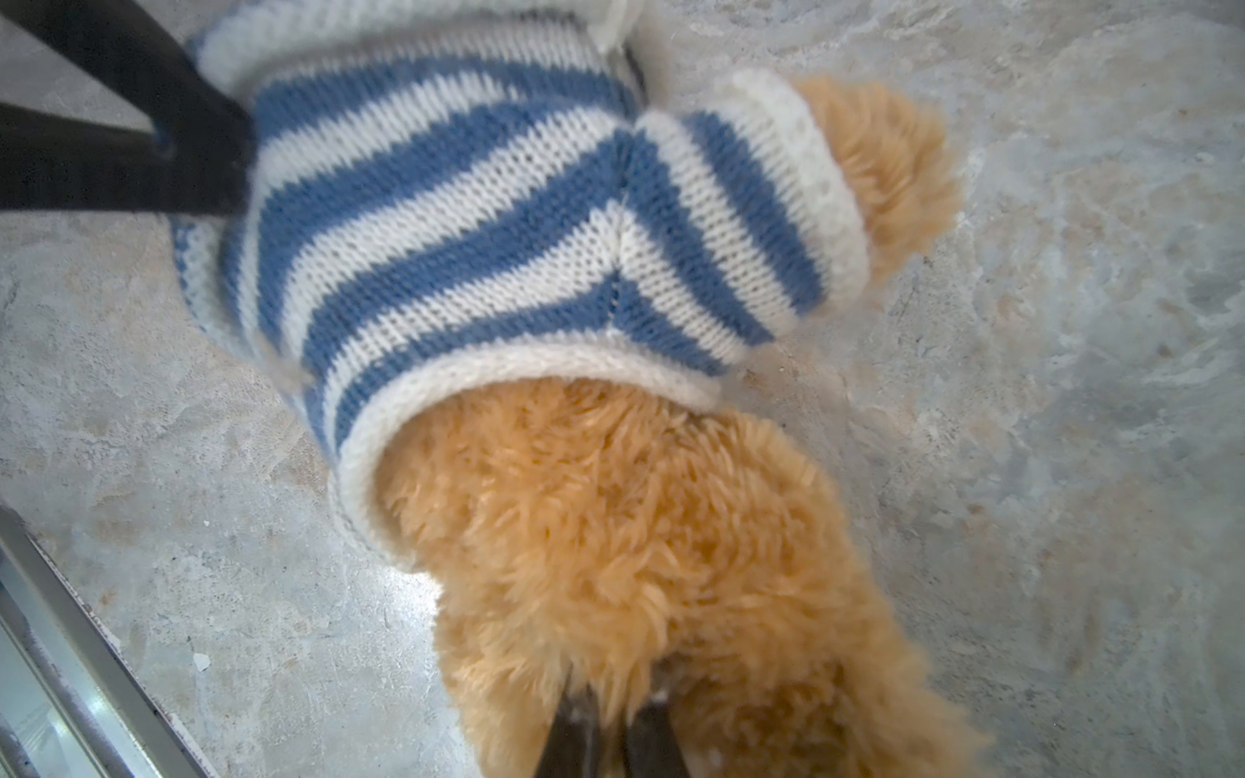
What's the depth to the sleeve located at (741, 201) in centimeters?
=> 7.2 centimetres
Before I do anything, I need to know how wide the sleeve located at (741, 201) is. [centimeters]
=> 3.9 centimetres
